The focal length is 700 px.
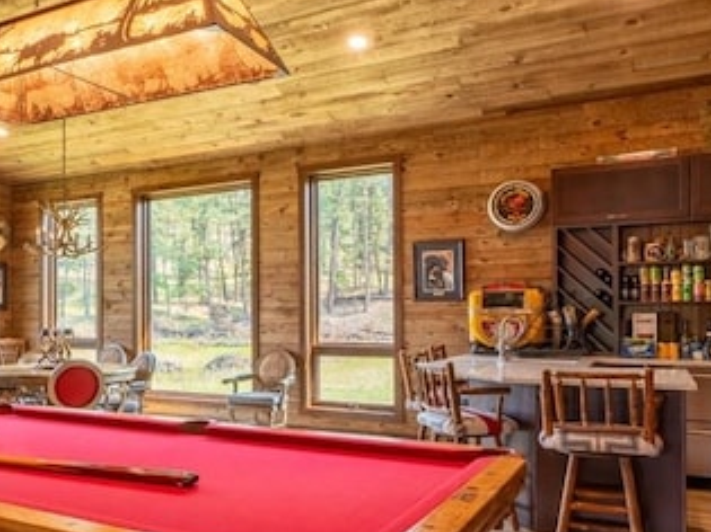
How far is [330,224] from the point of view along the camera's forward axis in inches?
278

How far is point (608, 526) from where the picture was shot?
13.1 ft

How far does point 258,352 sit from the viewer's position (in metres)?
7.09

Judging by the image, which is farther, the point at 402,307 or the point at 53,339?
the point at 402,307

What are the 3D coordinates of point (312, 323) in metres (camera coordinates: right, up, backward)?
(-0.46, -0.58, -6.98)

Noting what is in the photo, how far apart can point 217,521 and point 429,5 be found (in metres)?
4.41

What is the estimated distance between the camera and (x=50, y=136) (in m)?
7.06

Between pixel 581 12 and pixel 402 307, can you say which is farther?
pixel 402 307

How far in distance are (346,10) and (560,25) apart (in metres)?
1.47

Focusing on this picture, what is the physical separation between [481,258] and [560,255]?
25.4 inches

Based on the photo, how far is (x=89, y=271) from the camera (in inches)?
312

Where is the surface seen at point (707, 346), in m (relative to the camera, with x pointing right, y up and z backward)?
(2.56, -0.62, -5.71)

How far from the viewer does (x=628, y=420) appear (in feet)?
13.0

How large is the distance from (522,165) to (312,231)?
2031 millimetres

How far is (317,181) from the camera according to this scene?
280 inches

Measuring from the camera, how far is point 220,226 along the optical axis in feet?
24.5

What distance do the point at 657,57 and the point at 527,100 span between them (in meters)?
0.97

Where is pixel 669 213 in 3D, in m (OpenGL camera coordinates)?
(2.25, 0.37, -5.68)

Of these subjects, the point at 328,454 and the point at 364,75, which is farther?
the point at 364,75

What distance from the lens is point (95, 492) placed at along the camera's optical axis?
1603 mm

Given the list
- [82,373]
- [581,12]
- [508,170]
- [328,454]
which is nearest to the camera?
[328,454]

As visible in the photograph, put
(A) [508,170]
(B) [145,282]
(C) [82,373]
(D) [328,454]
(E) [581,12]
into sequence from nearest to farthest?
(D) [328,454] < (C) [82,373] < (E) [581,12] < (A) [508,170] < (B) [145,282]

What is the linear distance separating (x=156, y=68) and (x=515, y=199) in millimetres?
3933
